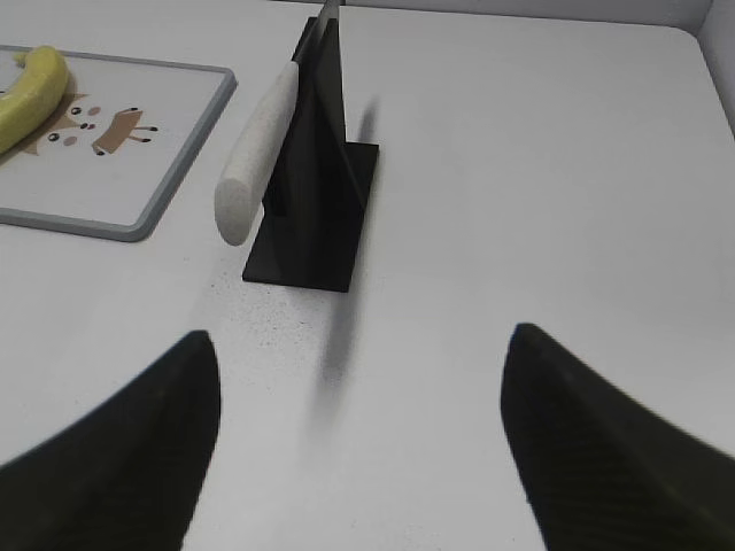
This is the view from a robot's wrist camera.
Is the handle at (254, 148) more than 4 centimeters in width? True or false?
False
